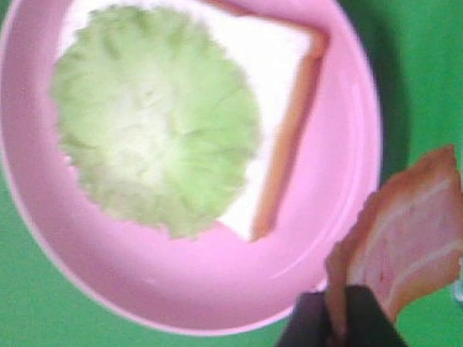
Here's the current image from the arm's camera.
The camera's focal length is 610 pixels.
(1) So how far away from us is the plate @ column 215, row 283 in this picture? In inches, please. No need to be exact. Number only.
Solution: 13
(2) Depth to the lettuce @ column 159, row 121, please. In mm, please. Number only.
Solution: 297
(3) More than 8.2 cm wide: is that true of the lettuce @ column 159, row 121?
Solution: Yes.
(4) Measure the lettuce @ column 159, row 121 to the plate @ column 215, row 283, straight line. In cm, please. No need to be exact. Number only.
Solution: 9
